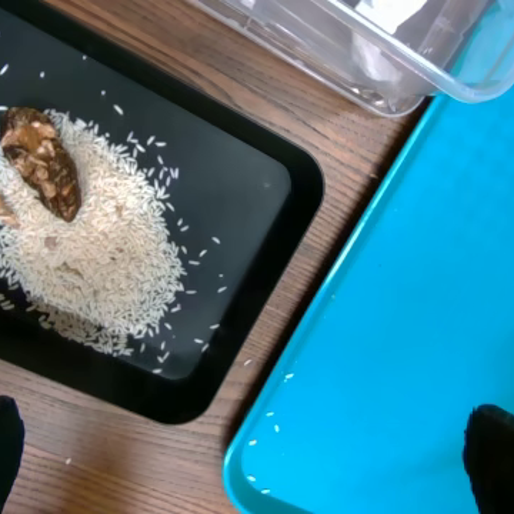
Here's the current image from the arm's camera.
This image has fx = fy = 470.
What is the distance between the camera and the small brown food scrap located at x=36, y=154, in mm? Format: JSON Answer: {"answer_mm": 255}
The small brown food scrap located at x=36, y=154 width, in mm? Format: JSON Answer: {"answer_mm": 27}
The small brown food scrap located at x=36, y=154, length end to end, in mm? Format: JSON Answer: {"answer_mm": 70}
